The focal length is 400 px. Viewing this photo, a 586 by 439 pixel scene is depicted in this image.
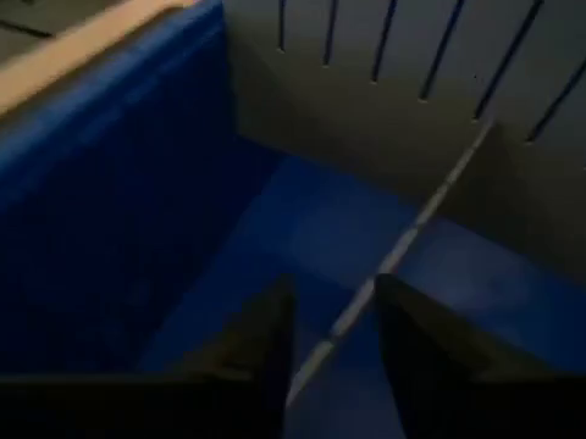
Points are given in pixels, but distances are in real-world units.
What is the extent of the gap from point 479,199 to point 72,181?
0.22 metres

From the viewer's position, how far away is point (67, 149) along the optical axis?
0.17m

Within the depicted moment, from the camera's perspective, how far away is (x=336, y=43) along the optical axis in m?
0.22

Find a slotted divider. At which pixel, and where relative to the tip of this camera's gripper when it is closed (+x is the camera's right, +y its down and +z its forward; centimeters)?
(496,73), offset (8.4, -9.0, 7.7)

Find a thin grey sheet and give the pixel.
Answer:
(398, 250)

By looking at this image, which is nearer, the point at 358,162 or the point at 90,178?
the point at 90,178

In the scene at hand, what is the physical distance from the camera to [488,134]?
0.672 feet

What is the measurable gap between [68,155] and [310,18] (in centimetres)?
14.3

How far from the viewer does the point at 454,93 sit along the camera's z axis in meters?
0.20

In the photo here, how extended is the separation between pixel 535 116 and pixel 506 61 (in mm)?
32

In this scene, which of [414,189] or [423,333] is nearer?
[423,333]

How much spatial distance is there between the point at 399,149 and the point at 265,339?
20.1 centimetres

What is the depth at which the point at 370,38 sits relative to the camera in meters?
0.20

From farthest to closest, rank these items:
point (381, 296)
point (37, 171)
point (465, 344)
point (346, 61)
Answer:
point (346, 61)
point (37, 171)
point (381, 296)
point (465, 344)

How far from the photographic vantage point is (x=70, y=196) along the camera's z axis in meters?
0.18

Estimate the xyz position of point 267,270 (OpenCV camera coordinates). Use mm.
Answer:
(-21, 43, 335)

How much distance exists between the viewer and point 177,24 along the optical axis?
22.3 centimetres

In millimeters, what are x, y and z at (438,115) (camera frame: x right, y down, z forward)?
(81, -58, 216)

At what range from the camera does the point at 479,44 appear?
18.0 centimetres
